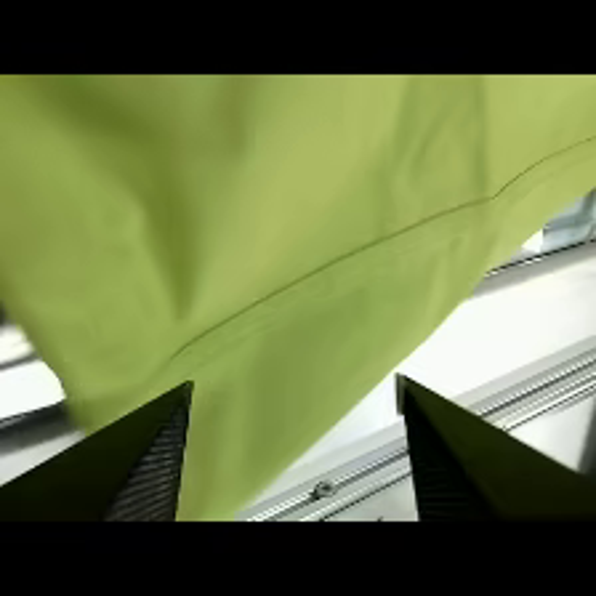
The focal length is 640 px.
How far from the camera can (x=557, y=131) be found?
0.314m

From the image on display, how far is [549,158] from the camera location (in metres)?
0.319

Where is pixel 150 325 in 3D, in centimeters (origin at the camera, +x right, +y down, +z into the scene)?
(-4.5, 0.6, 22.6)

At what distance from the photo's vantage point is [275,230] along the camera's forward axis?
24.2 centimetres

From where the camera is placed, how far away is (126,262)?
0.212 m

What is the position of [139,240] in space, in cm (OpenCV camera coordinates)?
(-4.6, -2.2, 21.3)

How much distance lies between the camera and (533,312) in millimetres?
369

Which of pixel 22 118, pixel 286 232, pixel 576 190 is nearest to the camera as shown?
pixel 22 118

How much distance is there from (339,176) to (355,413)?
122mm

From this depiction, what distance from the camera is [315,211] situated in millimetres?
249

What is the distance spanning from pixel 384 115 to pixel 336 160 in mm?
27

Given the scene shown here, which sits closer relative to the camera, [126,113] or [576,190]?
[126,113]

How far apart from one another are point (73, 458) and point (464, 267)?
0.853 feet

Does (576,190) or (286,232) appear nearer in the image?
(286,232)

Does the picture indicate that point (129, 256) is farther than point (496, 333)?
No

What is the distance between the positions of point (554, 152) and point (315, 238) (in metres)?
0.148

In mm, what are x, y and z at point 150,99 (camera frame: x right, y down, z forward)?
(-39, -64, 195)

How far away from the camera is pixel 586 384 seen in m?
0.436

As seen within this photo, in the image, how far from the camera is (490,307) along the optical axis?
1.126 feet

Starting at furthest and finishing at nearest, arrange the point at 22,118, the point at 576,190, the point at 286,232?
the point at 576,190
the point at 286,232
the point at 22,118

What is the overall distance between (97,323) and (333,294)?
0.102 metres

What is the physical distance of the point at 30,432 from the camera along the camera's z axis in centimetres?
22.1

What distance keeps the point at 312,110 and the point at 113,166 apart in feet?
0.248
